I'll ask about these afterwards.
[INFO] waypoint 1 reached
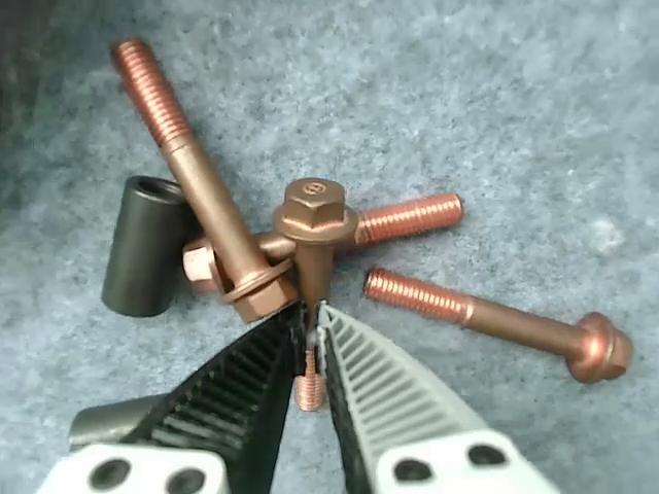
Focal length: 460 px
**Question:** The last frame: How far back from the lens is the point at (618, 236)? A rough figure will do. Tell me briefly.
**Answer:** About 13 centimeters from the camera.

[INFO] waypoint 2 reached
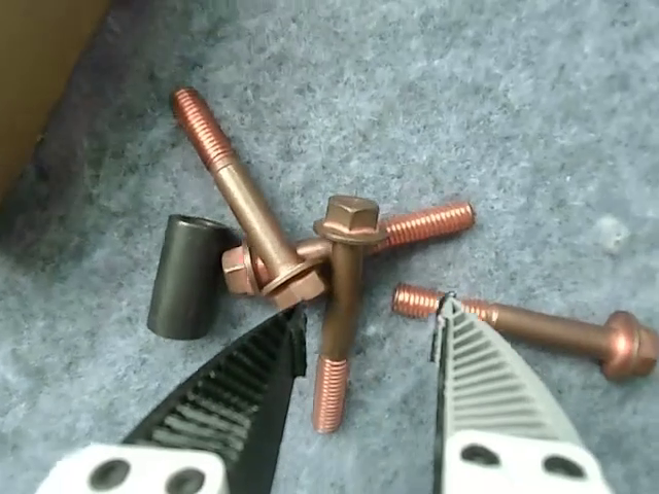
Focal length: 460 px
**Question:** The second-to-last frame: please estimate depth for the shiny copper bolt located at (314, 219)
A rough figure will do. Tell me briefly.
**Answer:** About 10 centimeters.

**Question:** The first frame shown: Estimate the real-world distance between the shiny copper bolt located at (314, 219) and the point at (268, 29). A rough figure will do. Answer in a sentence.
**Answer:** It comes to 5 centimeters.

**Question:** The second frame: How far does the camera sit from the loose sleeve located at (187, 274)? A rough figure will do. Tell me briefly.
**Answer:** Somewhere near 13 centimeters.

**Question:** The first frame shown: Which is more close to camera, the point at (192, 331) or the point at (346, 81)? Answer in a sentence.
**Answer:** That's the point at (346, 81).

